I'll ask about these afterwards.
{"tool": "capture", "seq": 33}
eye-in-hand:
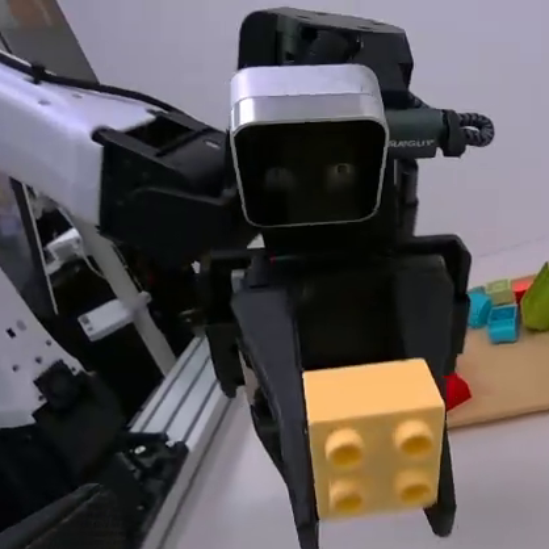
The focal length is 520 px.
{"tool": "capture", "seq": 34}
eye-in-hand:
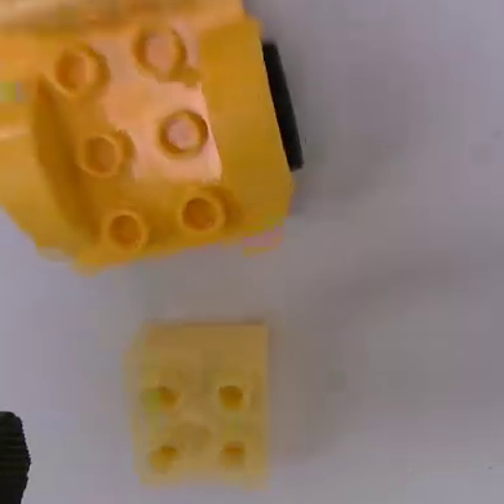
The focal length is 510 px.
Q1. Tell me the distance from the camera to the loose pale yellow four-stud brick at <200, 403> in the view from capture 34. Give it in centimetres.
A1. 12 centimetres

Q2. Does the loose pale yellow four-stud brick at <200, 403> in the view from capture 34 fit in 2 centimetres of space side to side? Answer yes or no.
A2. no

